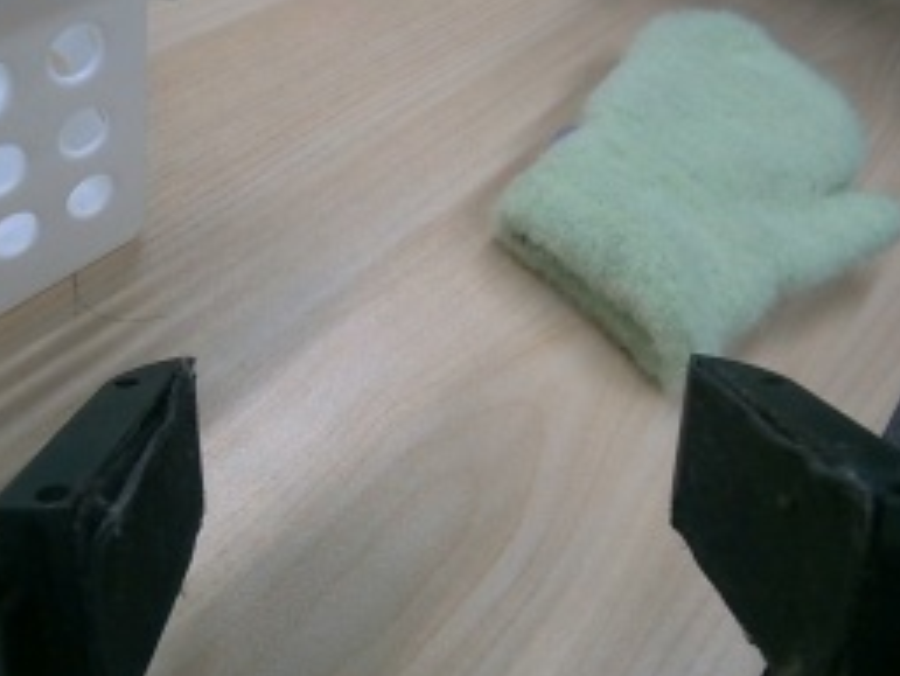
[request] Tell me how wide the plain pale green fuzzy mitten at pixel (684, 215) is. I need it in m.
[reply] I'd estimate 0.065 m.
